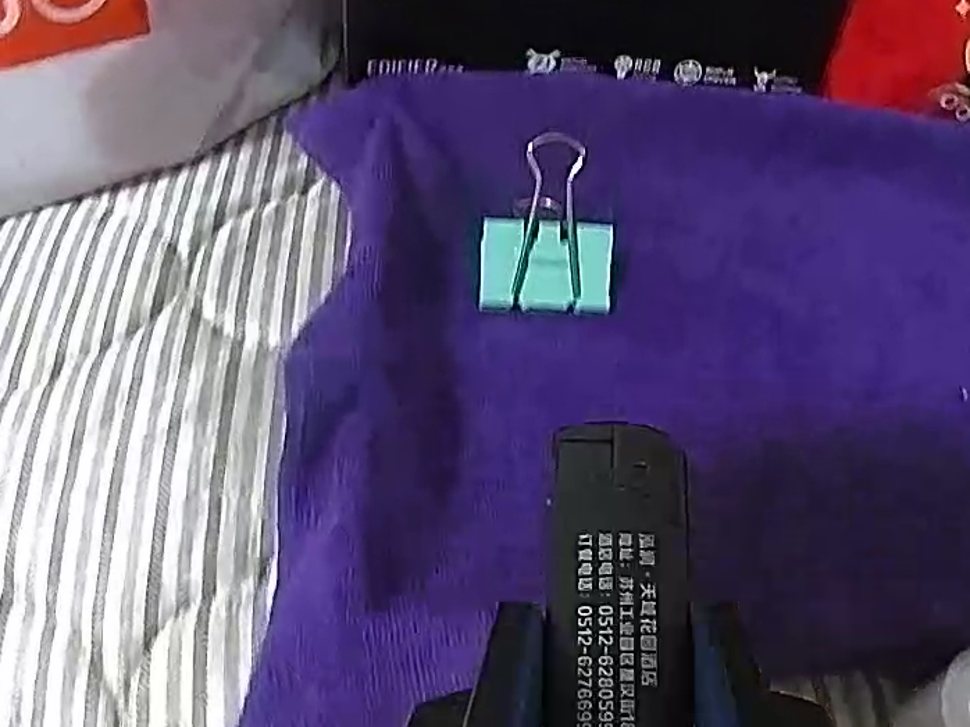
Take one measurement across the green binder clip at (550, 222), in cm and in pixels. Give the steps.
Actual size ~ 3.8 cm
Edge pixels: (484, 221), (606, 224)
Size in the image = sqrt((606 - 484)**2 + (224 - 221)**2) = 122 px
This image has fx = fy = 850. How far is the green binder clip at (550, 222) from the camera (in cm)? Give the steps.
Distance = focal length * actual size / size in the image = 850 * 3.8 / 122 = 26.5 cm
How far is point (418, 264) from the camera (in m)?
0.25
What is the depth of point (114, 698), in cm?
18.1
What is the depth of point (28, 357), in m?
0.23
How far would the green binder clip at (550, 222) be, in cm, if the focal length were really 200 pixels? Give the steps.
Distance = focal length * actual size / size in the image = 200 * 3.8 / 122 = 6.2 cm
